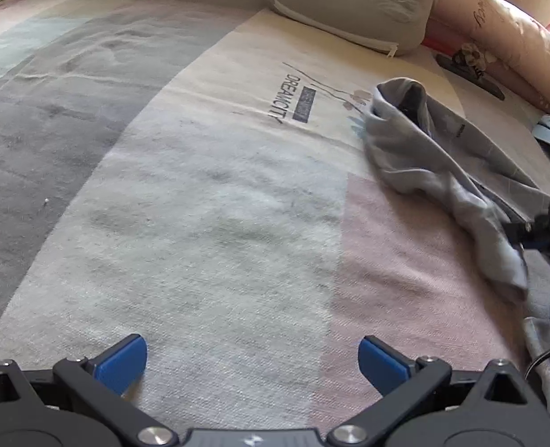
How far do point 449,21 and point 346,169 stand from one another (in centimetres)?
63.9

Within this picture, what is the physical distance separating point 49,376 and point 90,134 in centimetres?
20.3

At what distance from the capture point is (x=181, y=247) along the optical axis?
18.0cm

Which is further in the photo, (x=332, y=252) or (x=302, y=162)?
(x=302, y=162)

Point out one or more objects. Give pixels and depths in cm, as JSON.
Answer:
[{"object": "grey pillow", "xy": [350, 5], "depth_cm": 44.9}, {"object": "bed", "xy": [176, 209], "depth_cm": 19.6}, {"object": "garment", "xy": [434, 156], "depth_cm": 24.9}]

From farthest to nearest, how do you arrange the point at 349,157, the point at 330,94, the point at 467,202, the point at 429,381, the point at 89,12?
the point at 89,12, the point at 330,94, the point at 349,157, the point at 467,202, the point at 429,381

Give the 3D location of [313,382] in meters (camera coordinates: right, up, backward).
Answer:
(0.020, -0.078, -0.150)

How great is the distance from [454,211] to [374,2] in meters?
0.41

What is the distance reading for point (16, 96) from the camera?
0.24 m

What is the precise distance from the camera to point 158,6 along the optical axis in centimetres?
44.8

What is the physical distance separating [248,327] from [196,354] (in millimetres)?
30

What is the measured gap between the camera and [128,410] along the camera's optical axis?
0.208 ft

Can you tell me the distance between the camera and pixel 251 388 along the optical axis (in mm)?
142

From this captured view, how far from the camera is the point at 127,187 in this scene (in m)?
0.20

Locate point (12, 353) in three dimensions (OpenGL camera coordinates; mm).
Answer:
(-134, -63, -121)

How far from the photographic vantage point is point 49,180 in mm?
189

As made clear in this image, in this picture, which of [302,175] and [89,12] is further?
[89,12]

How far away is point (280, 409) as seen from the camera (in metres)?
0.14
